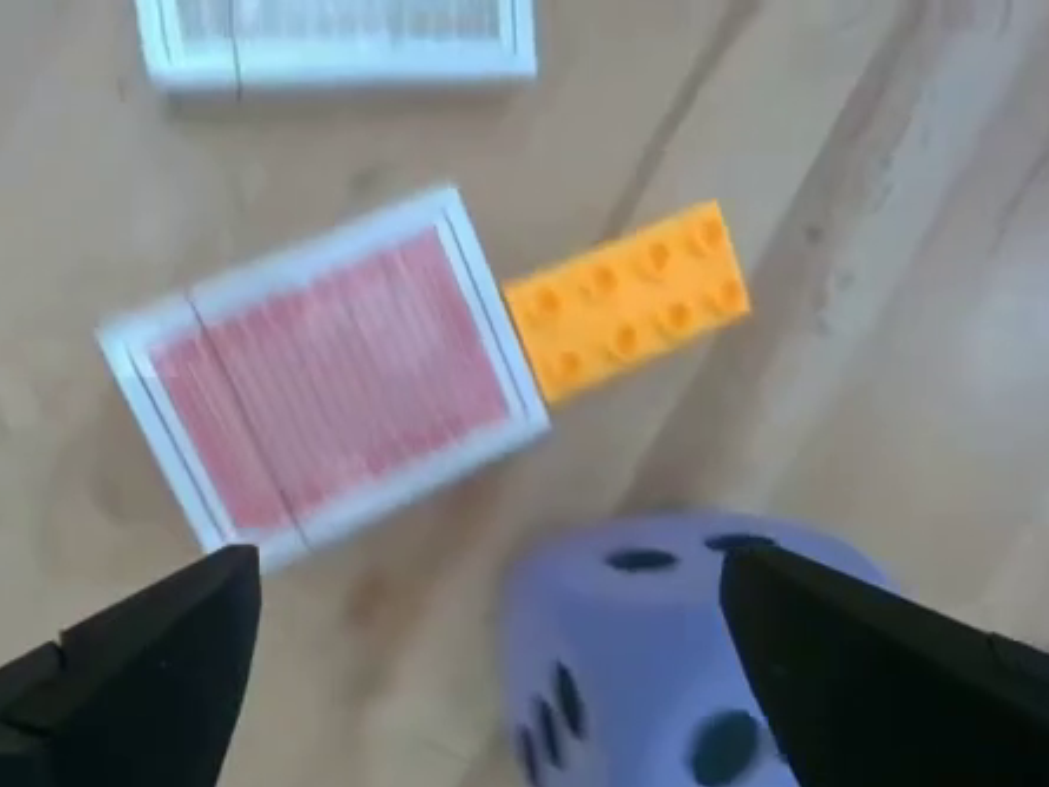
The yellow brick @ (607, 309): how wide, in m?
Approximately 0.032 metres.
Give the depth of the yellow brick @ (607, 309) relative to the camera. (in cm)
Approximately 19.5 centimetres.
